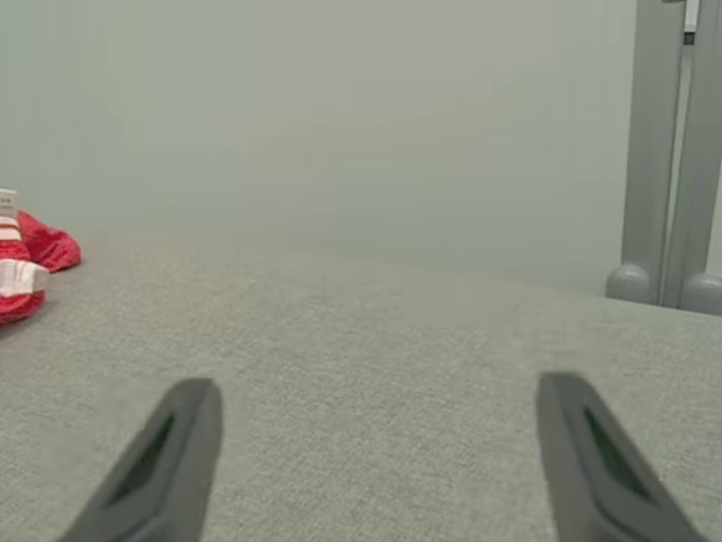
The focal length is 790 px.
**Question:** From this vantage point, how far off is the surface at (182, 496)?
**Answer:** Approximately 8.7 centimeters.

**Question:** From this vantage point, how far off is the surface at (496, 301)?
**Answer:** Approximately 42.3 centimeters.

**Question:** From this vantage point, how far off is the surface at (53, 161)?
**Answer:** Approximately 104.5 centimeters.

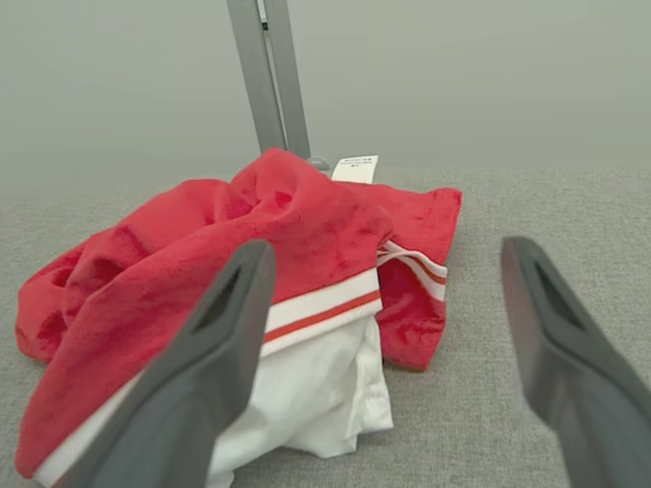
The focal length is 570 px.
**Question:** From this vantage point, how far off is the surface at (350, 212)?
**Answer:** Approximately 23.2 centimeters.

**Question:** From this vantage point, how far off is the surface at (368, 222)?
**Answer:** Approximately 23.6 centimeters.

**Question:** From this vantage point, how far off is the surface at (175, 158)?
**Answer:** Approximately 86.3 centimeters.

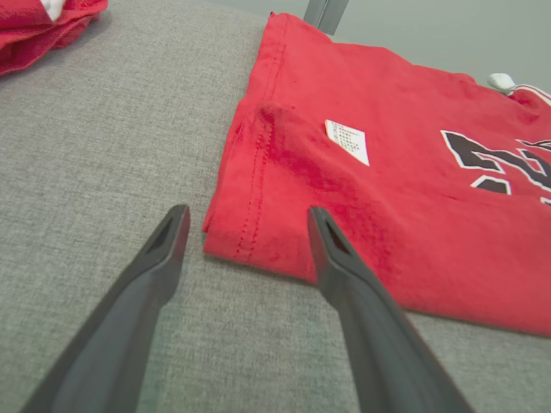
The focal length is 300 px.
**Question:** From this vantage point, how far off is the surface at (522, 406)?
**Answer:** Approximately 12.2 centimeters.

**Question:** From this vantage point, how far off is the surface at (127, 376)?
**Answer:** Approximately 6.0 centimeters.

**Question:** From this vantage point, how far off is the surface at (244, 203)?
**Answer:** Approximately 12.3 centimeters.

